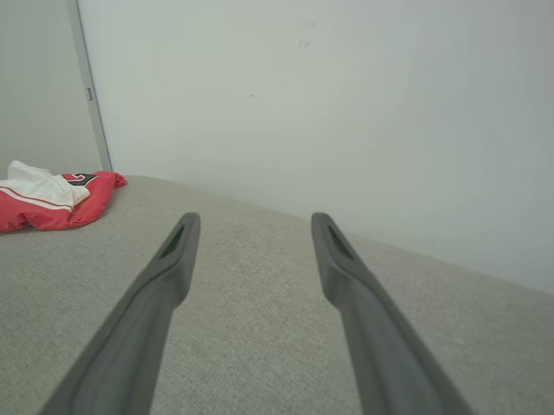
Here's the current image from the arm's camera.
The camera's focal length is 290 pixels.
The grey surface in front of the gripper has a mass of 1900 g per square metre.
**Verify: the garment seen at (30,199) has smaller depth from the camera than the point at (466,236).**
Yes

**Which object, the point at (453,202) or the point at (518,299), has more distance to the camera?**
The point at (453,202) is the more distant one.

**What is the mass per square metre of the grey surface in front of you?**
The grey surface has a mass of 1900 g per square metre.

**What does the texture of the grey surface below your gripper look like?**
It has a fine, speckled texture like short carpet or felt.

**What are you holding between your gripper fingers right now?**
Nothing

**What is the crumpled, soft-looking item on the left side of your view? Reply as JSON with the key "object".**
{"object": "cloth item, possibly a garment"}

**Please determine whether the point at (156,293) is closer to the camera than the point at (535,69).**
Yes

